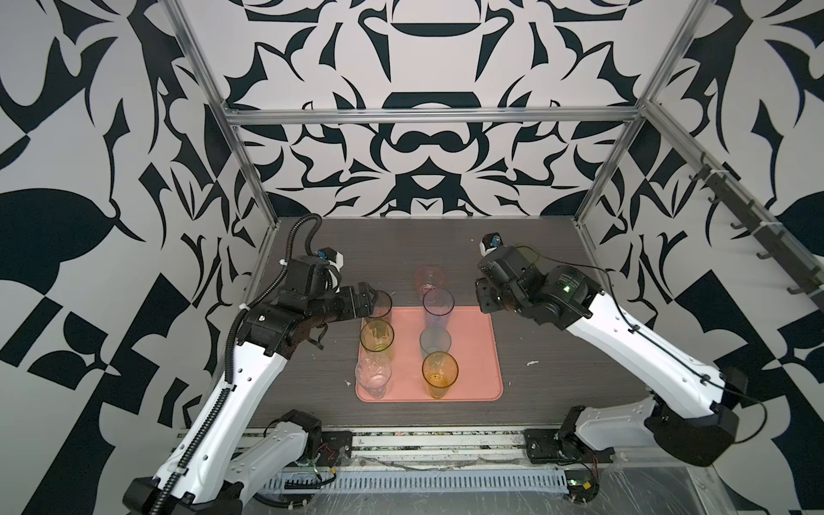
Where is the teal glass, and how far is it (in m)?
(432, 338), 0.850 m
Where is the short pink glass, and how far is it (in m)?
(428, 281), 1.037 m
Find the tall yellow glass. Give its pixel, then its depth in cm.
(437, 374), 85.4 cm
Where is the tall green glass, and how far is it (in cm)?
(376, 335), 87.2 cm
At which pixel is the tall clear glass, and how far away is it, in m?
(374, 375), 0.850 m
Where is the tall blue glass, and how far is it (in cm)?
(437, 316), 86.2 cm
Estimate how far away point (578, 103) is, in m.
0.960
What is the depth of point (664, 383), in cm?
41.8
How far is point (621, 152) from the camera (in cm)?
104.1
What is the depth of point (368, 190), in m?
1.192
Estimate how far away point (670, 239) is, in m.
0.856
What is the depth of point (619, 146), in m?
1.030
